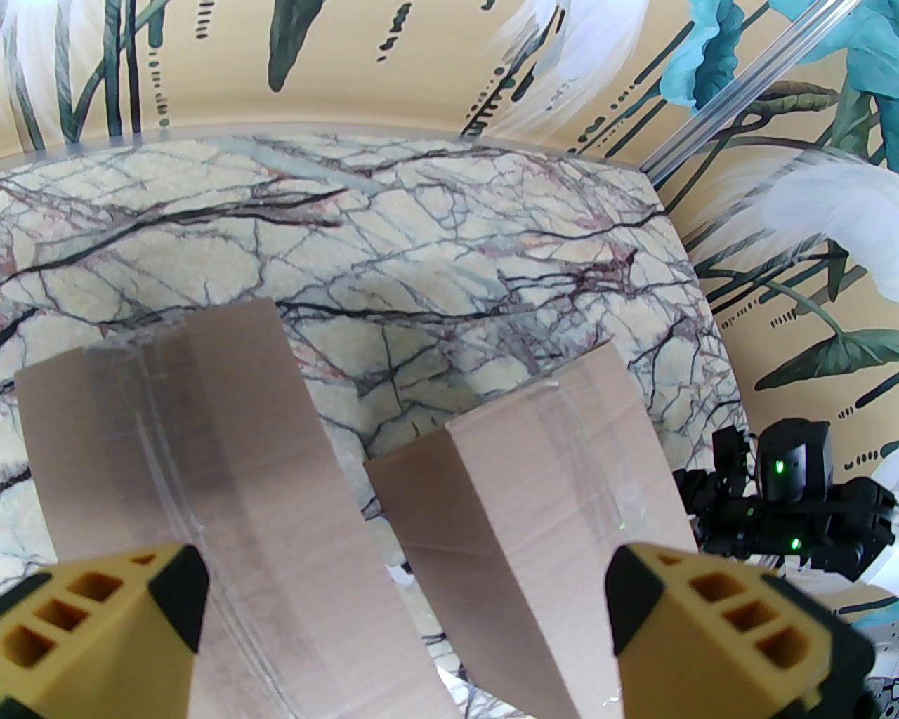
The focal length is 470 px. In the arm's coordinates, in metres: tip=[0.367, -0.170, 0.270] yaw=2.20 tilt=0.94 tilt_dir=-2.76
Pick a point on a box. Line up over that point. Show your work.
Box: pixel (510, 508)
Where the gripper would land: (311, 553)
Gap right in the picture ≈ 0.094 m
Gap up in the picture ≈ 0.021 m
Picture right, in the arm's axes = (cos(yaw), sin(yaw)) = (cos(2.20), sin(2.20)) = (-0.589, 0.808)
Picture up, in the arm's axes = (-sin(yaw), cos(yaw)) = (-0.808, -0.589)
Move = gap right × picture right + gap up × picture up = 0.094 × (-0.589, 0.808) + 0.021 × (-0.808, -0.589) = (-0.072, 0.064) m
New position = tip + move = (0.367, -0.170) + (-0.072, 0.064) = (0.295, -0.106) m
Length of the move = √((-0.072)² + 0.064²) = 0.096 m
Lined up before moving (within 0.02 m)? 0.096 ≥ 0.02, so no
